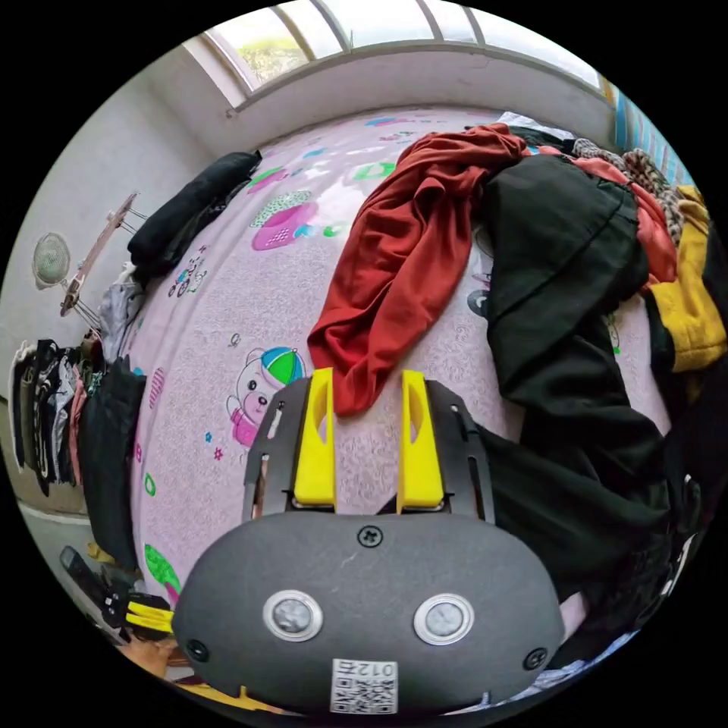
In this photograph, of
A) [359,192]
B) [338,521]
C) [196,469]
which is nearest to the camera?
[338,521]

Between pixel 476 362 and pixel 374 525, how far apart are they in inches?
7.72

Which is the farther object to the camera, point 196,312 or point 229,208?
point 229,208

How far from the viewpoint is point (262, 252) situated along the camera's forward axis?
1.154ft

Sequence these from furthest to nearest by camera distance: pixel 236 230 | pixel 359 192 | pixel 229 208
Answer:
1. pixel 229 208
2. pixel 236 230
3. pixel 359 192

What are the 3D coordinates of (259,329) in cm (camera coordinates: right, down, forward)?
(-15.3, -6.1, 28.6)

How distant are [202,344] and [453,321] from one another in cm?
40.3

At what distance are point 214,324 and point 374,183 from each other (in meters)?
0.425

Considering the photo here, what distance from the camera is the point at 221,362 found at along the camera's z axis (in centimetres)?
29.0

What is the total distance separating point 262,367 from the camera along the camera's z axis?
26.4 centimetres

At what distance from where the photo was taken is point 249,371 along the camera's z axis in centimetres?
26.8

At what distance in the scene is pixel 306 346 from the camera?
0.256m

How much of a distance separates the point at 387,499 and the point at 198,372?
35.1 centimetres

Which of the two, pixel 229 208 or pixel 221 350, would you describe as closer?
pixel 221 350

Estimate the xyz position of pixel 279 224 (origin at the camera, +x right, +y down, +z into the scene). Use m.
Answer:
(-0.182, -0.313, 0.372)

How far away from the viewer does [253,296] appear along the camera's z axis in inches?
12.39

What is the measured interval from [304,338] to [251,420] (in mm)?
126

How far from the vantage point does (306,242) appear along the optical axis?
12.72 inches

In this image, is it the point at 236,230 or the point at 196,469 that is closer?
the point at 196,469

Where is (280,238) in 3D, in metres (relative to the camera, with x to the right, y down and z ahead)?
(-0.165, -0.260, 0.351)

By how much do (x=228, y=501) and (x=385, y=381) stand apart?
10.35 inches

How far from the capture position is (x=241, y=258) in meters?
0.369

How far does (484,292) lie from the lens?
0.217 meters
